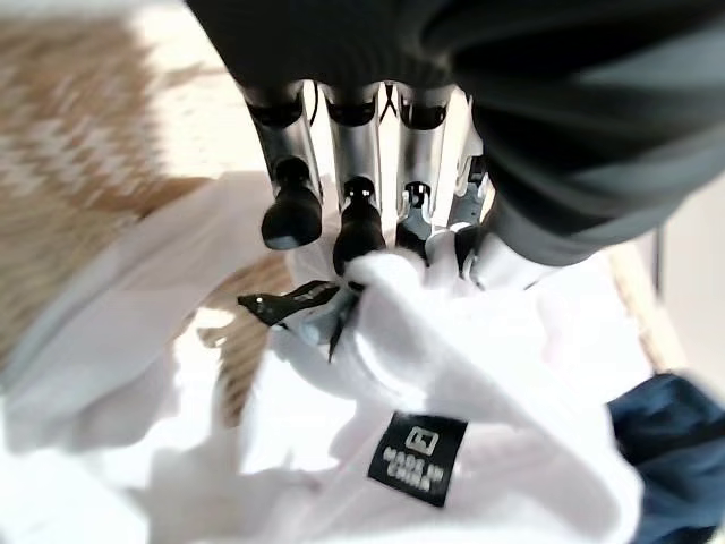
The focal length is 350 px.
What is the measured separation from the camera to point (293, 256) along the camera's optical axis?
0.484 ft

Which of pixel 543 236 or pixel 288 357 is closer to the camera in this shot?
pixel 543 236

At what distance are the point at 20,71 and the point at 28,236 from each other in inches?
2.40

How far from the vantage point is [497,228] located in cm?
8.8

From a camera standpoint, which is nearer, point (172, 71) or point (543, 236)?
point (543, 236)

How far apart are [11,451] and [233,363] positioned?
0.081m

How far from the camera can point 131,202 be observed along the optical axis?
0.512 ft

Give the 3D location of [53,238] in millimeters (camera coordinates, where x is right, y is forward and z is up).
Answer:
(-128, 144, 22)

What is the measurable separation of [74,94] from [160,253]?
0.068 metres

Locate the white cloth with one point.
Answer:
(454, 387)

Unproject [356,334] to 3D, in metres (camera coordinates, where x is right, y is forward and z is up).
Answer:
(-0.004, 0.103, -0.012)

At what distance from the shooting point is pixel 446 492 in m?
0.101

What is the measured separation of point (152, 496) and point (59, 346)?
7.0cm

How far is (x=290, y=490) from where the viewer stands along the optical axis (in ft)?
0.454

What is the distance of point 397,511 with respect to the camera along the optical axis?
4.15 inches

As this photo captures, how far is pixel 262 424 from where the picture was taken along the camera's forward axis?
0.445 ft

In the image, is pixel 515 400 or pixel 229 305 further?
pixel 229 305

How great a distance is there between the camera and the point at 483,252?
0.100 meters
